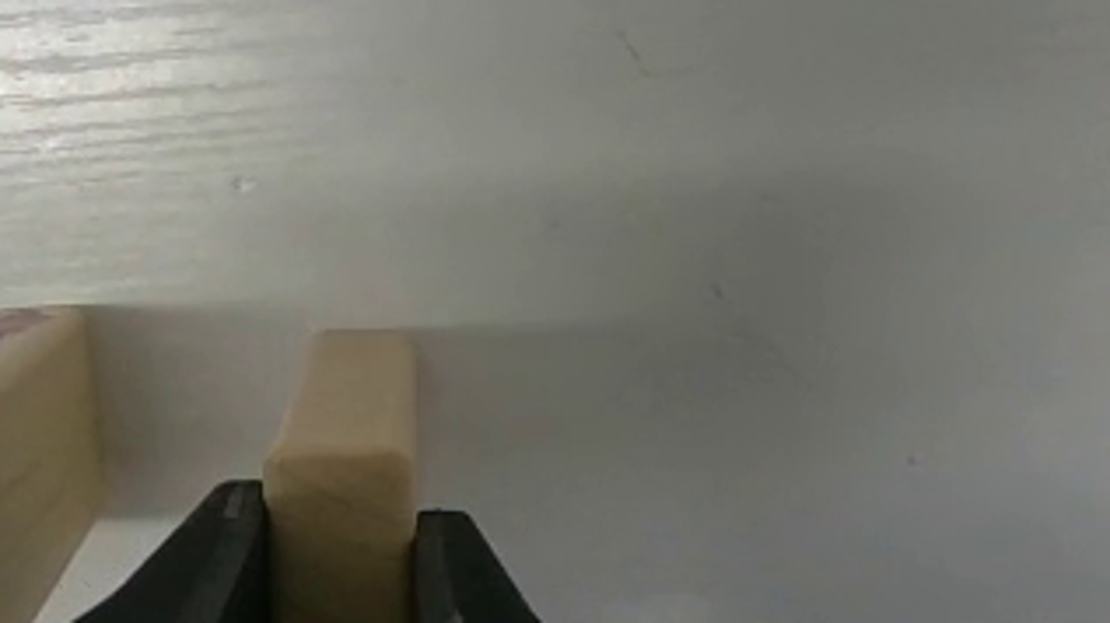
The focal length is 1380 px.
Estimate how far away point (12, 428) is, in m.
0.151
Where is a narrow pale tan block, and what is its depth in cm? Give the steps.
Pixel: (344, 439)
Edges: (271, 528), (414, 528)
Span in pixels = 414 − 271 = 143 px
Physical span ≈ 1.4 cm
Distance = focal length × physical span / span in pixels = 1380 × 1.4 / 143 = 13.5 cm
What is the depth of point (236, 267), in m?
0.188
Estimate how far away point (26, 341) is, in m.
0.167
